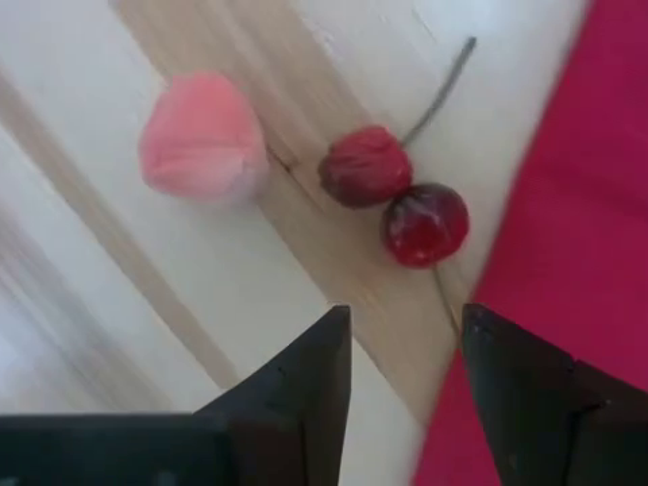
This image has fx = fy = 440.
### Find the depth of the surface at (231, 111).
Somewhere near 0.10 metres.

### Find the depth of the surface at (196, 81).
Somewhere near 0.10 metres.

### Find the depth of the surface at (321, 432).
Somewhere near 0.07 metres.

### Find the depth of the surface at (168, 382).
Somewhere near 0.13 metres.

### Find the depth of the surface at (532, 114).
Somewhere near 0.11 metres.

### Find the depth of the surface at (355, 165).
Somewhere near 0.10 metres.

